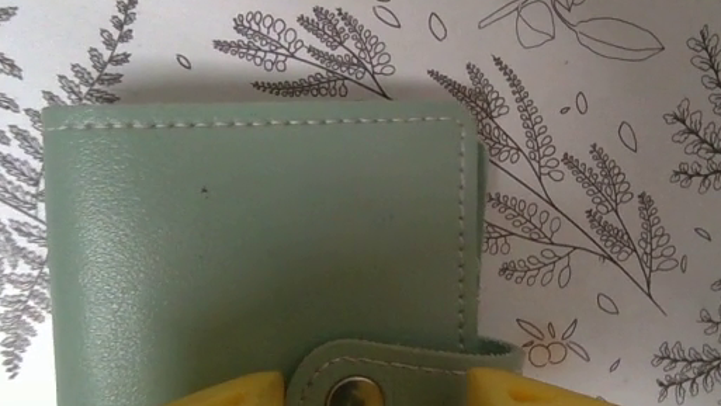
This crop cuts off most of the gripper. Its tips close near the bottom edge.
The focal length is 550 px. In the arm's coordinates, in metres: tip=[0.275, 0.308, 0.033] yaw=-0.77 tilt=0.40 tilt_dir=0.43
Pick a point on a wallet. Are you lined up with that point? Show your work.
Wallet: at (295, 239)
Going straight down, the gripper lands at: (376, 395)
Offset right in the picture ≈ -0.013 m
Offset up in the picture ≈ 0.028 m
Picture right, in the arm's axes = (cos(yaw), sin(yaw)) = (cos(-0.77), sin(-0.77)) = (0.718, -0.696)
Picture up, in the arm's axes = (-sin(yaw), cos(yaw)) = (0.696, 0.718)
Move = offset right * picture right + offset up * picture up = -0.013 * (0.718, -0.696) + 0.028 * (0.696, 0.718) = (0.010, 0.029) m
New position = tip + move = (0.275, 0.308) + (0.010, 0.029) = (0.285, 0.337) m
Distance to move = sqrt(0.010^2 + 0.029^2) = 0.031 m
Lined up (within 0.02 m)? 0.031 >= 0.02, so no
